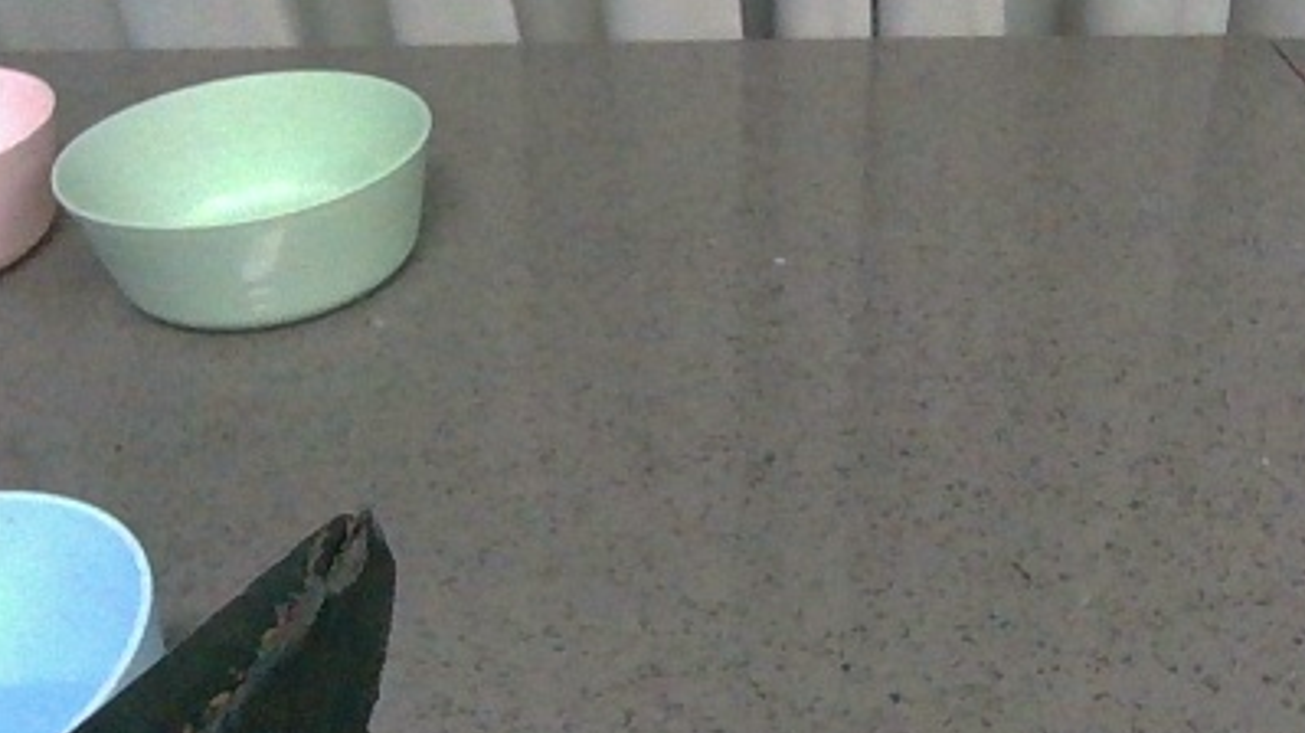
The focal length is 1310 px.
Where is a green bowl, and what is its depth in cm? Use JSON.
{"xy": [224, 197], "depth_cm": 47.4}
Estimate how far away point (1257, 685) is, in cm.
28.3
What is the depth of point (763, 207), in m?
0.482
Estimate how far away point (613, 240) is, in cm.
46.0
